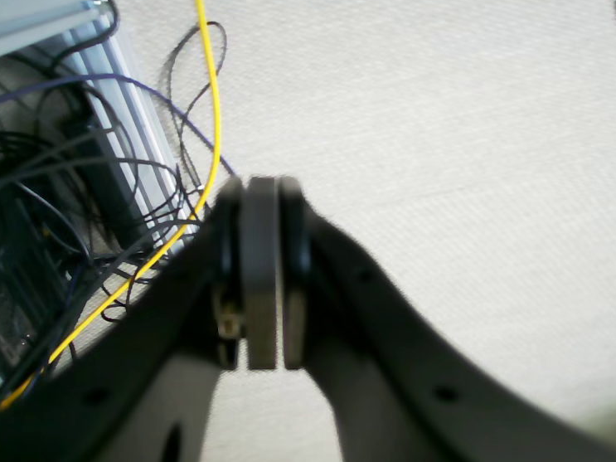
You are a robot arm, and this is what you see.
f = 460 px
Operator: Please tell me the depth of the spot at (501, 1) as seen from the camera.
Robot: 57.3 centimeters
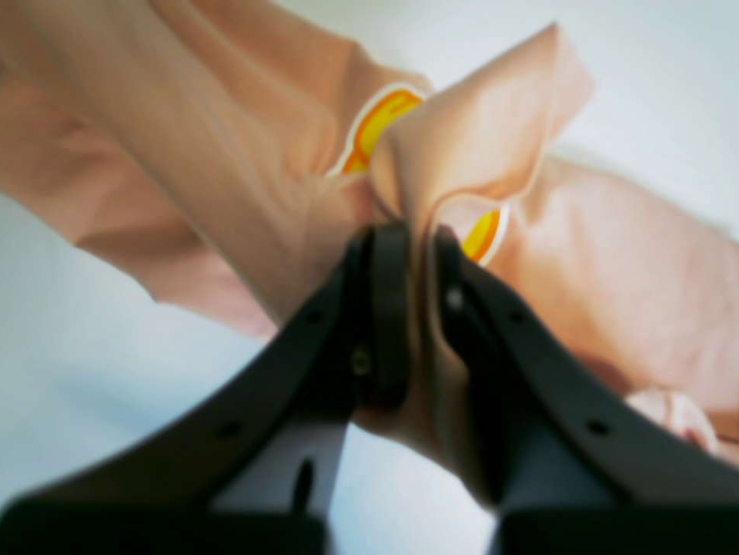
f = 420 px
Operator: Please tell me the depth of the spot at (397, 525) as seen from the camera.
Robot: 19.8 centimeters
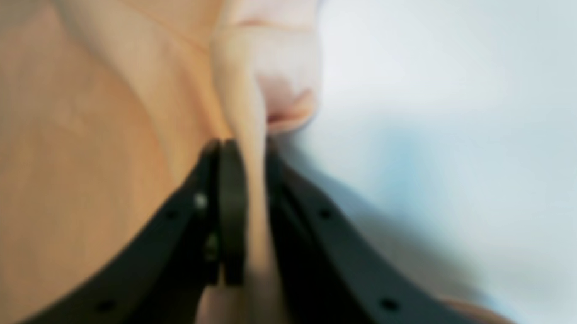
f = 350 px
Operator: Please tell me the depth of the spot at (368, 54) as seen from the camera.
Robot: 13.7 centimeters
